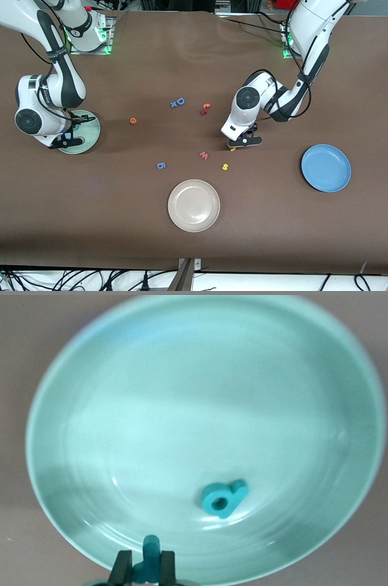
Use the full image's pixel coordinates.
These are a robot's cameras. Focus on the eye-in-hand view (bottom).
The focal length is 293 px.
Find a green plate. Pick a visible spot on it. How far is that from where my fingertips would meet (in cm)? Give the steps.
Where the fingertips would meet: pixel (147, 569), depth ≈ 16.4 cm
Green plate: pixel (224, 393), depth ≈ 16.1 cm
Ahead = object depth - fingertip depth = 16.1 - 16.4 = -0.3 cm
Right of the fingertips ≈ 4.3 cm
Down from the fingertips ≈ -9.8 cm
Total distance = sqrt(ahead^2 + right^2 + down^2) = sqrt((-0.3)^2 + 4.3^2 + (-9.8)^2) = 10.7 cm
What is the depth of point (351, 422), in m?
0.159
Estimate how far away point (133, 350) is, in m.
0.146
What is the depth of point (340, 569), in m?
0.246
